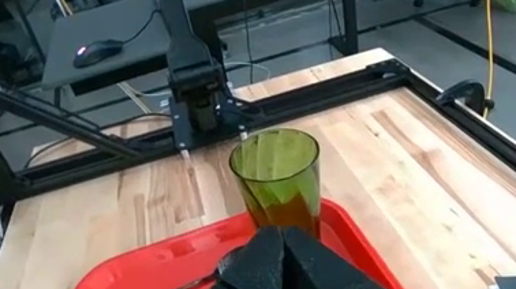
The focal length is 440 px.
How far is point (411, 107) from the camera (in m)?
0.769
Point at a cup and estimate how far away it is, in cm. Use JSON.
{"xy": [275, 158], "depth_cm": 48.0}
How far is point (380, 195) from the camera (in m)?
0.608
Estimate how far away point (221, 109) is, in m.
0.813
